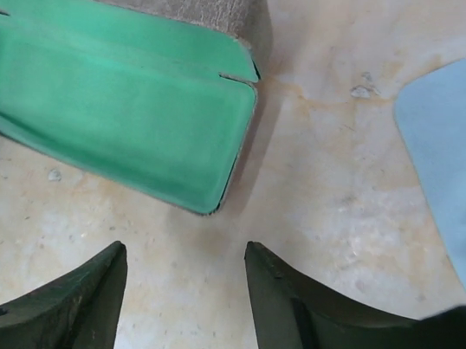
Measured along the approach axis, the fingertips are short of the light blue cleaning cloth seen at column 434, row 108 by 46 millimeters.
Relative to my fingers, the light blue cleaning cloth seen at column 434, row 108 is on my right.
